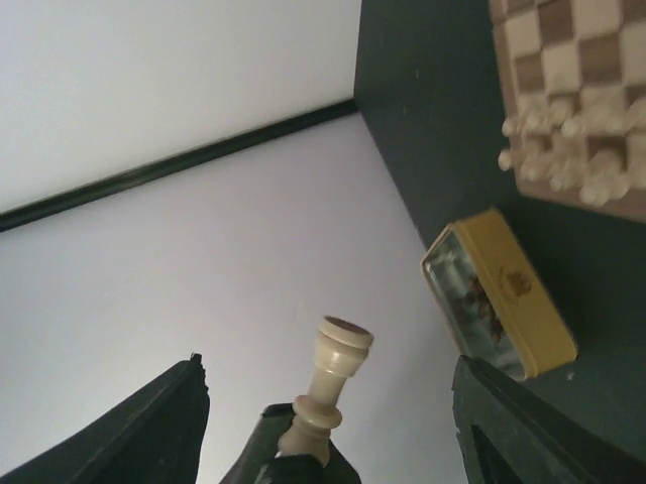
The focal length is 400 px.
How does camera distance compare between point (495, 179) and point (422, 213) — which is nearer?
point (495, 179)

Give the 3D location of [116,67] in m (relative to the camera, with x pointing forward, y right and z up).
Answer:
(0.609, -0.315, 0.274)

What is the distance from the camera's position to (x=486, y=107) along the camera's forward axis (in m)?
0.40

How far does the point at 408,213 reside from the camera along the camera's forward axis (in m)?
0.82

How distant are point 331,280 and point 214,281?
23.5 centimetres

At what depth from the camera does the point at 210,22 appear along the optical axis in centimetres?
59.9

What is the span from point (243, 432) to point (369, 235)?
0.44 m

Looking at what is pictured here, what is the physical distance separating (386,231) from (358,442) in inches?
15.73

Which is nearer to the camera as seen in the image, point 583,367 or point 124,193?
point 583,367

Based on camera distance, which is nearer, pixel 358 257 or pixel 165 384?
pixel 165 384

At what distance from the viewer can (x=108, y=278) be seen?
0.79 m

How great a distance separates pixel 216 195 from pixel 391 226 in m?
0.38

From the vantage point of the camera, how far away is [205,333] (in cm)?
76.0

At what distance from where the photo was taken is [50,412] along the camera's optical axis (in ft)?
2.35

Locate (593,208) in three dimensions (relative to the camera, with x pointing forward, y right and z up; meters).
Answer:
(0.285, 0.200, 0.026)

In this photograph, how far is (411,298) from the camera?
76.6 centimetres

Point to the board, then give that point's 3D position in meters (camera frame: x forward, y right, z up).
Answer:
(575, 61), at (0.248, 0.163, 0.116)

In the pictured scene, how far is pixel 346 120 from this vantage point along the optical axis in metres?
0.90
